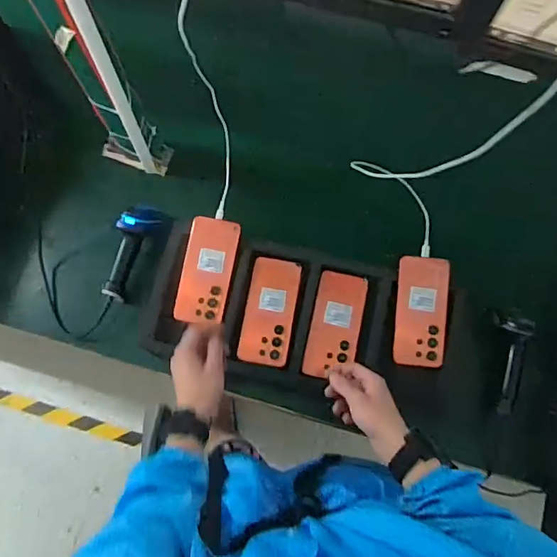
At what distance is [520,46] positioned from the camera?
41.0cm

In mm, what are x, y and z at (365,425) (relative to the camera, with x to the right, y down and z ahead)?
(105, 176, 574)

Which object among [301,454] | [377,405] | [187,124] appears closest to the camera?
[377,405]

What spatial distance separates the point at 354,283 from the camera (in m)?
0.761

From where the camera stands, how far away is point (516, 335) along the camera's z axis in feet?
2.396

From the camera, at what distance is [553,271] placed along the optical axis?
0.694 meters

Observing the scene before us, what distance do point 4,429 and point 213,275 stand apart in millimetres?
1057

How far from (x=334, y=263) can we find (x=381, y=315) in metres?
0.112

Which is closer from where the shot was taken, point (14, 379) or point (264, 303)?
point (264, 303)

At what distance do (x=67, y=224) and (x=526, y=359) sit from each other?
2.560 ft

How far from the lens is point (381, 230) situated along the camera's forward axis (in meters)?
0.750

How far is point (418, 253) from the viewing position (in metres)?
0.757

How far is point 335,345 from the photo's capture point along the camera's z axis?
0.744 metres

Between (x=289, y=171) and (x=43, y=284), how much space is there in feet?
1.496

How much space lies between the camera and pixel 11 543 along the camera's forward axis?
1.332 meters

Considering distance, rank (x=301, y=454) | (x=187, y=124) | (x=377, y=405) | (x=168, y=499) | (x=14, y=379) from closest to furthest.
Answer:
(x=168, y=499), (x=377, y=405), (x=187, y=124), (x=301, y=454), (x=14, y=379)

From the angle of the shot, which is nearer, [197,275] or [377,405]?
[377,405]

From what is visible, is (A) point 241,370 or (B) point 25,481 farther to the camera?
(B) point 25,481

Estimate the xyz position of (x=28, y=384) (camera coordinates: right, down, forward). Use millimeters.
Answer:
(-784, 333, 1495)

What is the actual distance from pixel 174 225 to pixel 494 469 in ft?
2.056

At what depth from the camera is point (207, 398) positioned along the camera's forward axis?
58.0 cm

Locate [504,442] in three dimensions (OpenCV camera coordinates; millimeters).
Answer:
(342, 247, 722)

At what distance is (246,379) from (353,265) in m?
0.246
